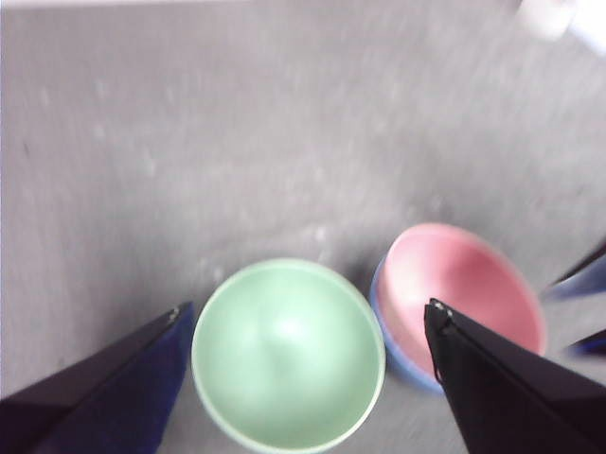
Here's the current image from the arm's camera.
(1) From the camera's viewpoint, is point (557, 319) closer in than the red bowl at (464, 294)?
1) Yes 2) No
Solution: 2
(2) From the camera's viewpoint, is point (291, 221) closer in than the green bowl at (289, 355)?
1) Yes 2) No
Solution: 2
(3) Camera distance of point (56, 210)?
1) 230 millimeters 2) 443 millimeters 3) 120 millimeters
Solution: 2
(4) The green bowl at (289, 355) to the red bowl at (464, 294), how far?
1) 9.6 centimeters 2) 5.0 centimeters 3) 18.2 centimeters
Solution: 3
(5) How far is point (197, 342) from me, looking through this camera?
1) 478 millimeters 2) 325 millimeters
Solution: 2
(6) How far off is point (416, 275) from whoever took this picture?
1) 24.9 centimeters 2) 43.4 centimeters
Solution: 2
